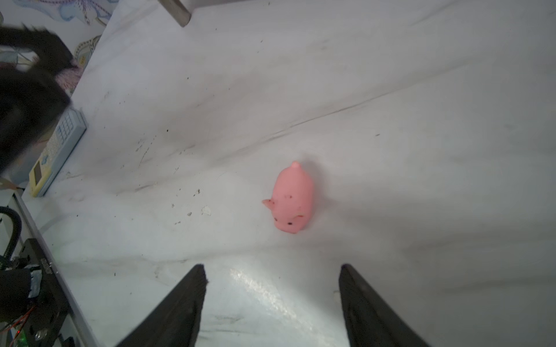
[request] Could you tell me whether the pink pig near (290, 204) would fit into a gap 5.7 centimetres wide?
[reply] Yep
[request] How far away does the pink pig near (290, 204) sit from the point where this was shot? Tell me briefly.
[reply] From where the picture was taken, the pink pig near (290, 204) is about 13.6 centimetres away.
